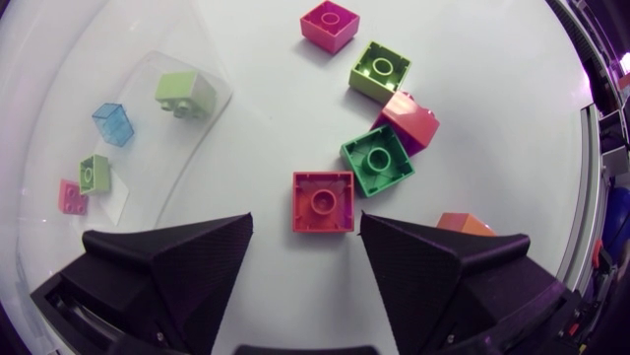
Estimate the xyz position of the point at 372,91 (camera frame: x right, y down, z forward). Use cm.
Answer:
(4.3, -4.4, 13.3)

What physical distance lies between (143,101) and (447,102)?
10.17 inches

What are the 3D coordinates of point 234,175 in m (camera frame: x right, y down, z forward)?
(-0.047, 0.009, 0.142)

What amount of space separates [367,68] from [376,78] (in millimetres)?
12

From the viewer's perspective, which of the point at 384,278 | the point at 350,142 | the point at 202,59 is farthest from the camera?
the point at 202,59

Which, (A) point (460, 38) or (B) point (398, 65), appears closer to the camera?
(B) point (398, 65)

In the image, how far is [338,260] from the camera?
127mm

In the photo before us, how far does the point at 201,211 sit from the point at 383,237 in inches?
4.62

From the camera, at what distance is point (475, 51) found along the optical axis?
14.8cm

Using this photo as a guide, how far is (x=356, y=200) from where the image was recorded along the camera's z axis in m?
0.133

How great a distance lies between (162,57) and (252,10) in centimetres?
9.9

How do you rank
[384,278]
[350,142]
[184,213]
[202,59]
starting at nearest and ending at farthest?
[384,278] < [350,142] < [184,213] < [202,59]

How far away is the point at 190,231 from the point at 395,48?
0.180 m

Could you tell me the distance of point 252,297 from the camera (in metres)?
0.125

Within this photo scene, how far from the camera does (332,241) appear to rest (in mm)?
130

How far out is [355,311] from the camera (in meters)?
0.119

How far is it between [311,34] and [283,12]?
50 mm

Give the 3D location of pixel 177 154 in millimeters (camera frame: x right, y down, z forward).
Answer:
(-95, -5, 147)

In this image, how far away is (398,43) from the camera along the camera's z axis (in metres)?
0.153

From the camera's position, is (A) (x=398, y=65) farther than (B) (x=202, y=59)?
No

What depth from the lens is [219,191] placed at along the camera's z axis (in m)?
0.140

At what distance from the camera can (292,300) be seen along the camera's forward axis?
12.4 cm

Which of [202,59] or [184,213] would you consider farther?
[202,59]
